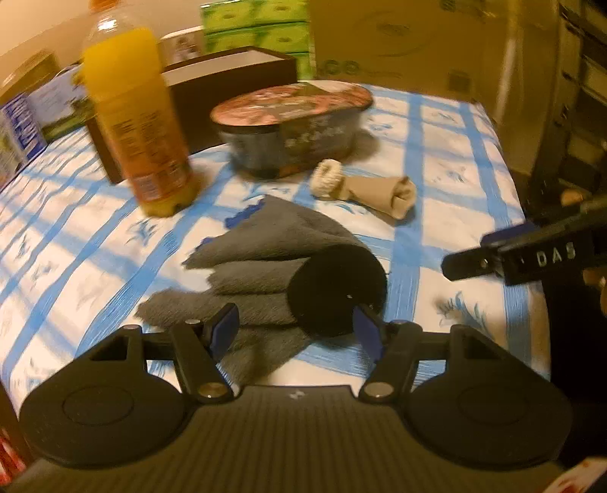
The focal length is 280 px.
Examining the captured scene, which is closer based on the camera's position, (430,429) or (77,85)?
(430,429)

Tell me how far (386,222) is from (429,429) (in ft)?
0.836

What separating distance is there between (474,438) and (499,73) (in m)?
1.073

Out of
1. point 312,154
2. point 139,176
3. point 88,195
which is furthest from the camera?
point 88,195

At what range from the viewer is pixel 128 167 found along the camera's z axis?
0.265 meters

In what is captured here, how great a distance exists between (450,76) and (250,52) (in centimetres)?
45.9

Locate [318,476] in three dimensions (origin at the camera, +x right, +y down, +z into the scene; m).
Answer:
(0.004, 0.040, 0.035)

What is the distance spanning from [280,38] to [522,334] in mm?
727

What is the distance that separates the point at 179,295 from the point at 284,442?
7.17 inches

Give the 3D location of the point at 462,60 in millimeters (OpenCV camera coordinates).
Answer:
(368, -400, 452)

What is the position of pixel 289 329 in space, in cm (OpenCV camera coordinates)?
(-0.5, 6.4, 19.6)

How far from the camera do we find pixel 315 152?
0.335 m

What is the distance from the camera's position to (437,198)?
1.000 ft

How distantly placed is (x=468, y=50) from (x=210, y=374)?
70.4cm

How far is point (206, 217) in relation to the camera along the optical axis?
0.307 m

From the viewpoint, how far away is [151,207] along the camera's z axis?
1.008 feet

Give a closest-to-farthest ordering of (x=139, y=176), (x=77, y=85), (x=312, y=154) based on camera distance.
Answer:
(x=139, y=176) < (x=312, y=154) < (x=77, y=85)

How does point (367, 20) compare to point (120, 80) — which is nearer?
point (120, 80)

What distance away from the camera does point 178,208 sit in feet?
1.056

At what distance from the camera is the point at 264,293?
0.674ft

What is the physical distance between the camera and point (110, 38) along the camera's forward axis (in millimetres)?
172

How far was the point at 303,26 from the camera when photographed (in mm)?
538

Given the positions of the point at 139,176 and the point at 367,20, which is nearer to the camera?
the point at 139,176
